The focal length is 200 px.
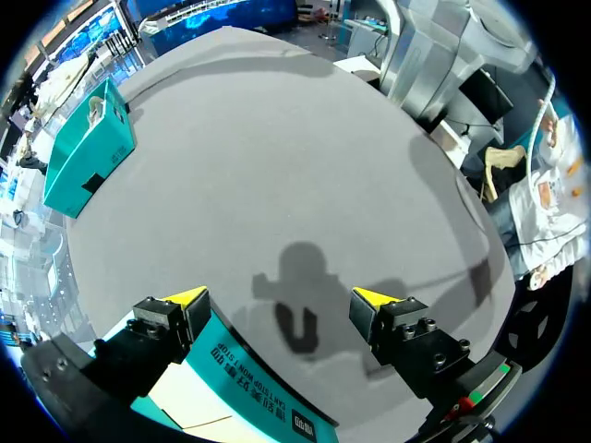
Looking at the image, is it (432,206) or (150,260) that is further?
(432,206)

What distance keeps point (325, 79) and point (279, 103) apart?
0.166 m

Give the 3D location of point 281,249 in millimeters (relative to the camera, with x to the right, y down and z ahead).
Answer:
(-13, 44, 300)

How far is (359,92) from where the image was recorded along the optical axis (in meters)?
0.405

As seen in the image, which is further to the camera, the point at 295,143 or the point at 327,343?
the point at 295,143

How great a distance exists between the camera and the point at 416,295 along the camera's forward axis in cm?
27.8

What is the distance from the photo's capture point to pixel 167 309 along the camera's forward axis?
0.213ft

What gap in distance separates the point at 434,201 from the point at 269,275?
35.8 cm

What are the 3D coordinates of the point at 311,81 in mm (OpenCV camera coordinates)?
(57, -362, 412)

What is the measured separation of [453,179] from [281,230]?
43.2 cm

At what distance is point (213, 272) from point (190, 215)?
0.358ft

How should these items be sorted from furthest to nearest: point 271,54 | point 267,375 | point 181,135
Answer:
point 271,54 > point 181,135 > point 267,375

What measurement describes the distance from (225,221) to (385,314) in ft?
0.936

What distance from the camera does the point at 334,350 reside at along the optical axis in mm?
256

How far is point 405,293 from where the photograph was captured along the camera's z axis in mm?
280

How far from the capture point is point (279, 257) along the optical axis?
0.297m

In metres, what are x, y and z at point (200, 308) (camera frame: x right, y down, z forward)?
(-0.048, 0.047, 0.091)

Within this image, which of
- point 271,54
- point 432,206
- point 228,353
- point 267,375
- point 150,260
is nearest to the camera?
point 228,353

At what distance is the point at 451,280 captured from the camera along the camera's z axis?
28.3 centimetres

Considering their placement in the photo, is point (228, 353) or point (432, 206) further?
point (432, 206)

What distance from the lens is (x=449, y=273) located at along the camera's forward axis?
0.938 ft

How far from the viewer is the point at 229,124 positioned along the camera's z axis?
0.368 m

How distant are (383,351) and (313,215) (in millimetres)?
258
